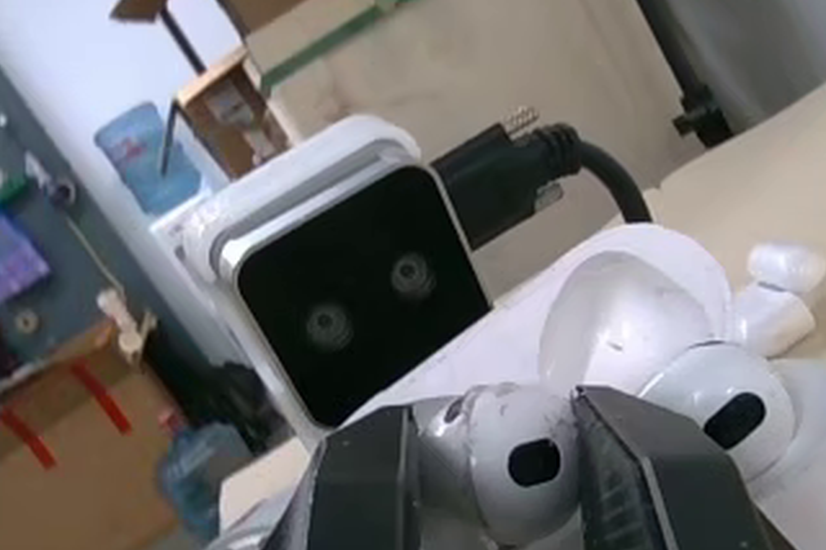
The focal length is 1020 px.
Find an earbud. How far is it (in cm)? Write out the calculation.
Location: (724, 386)
Opposite edges: (677, 358), (788, 446)
Apparent span = √((788 - 677)² + (446 - 358)²) = 142 px
Real span ≈ 1.4 cm
Distance from the camera = focal length × real span / apparent span = 1020 × 1.4 / 142 = 10.1 cm
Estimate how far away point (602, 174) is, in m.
0.218
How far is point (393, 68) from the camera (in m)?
0.938
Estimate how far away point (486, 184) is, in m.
0.203
